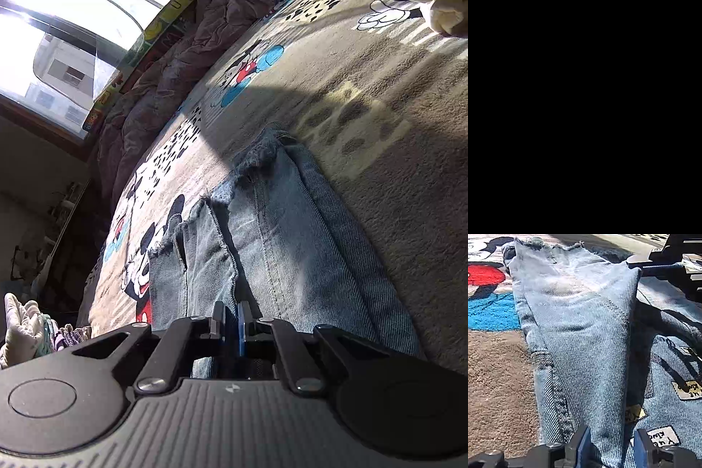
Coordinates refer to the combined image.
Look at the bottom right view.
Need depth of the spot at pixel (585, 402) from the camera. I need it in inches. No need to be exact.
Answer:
6 inches
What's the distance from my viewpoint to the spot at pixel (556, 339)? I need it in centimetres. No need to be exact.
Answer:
20 centimetres
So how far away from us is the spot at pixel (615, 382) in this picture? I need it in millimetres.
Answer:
172 millimetres
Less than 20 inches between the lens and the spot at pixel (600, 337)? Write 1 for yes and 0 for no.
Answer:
1
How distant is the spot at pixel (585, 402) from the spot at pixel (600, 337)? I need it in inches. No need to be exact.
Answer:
2 inches
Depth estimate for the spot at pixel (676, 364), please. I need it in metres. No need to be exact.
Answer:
0.22 metres
